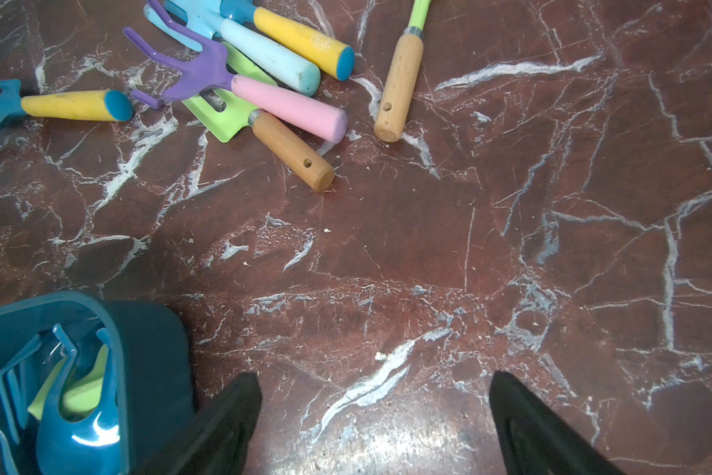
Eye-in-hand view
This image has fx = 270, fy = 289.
From where this photo was taken, how far away is the pink handle seen at (309, 114) (cm)? Round it. Tell me briefly.
Maybe 21 centimetres.

10 centimetres forward along the gripper axis — would that still leave it short of the wooden handle seen at (273, 132)? Yes or no?
yes

How far to the side of the end effector does the wooden handle seen at (273, 132) lie (cm)? Round it. Tell me briefly.
Looks like 8 centimetres left.

If you want to line up with the pink handle seen at (309, 114), is it a left or a right move? Answer in a sentence.
That's left.

up or down, gripper frame, gripper line to the pink handle seen at (309, 114), how far
I need it in cm. Round it. Answer in a sentence.
The pink handle seen at (309, 114) is 7 centimetres up.

